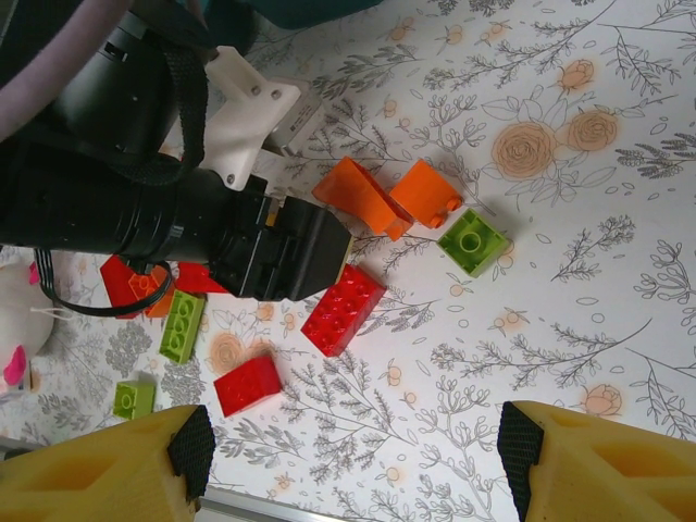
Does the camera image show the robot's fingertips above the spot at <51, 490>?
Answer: yes
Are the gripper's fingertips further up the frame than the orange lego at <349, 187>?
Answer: no
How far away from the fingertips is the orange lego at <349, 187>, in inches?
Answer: 8.9
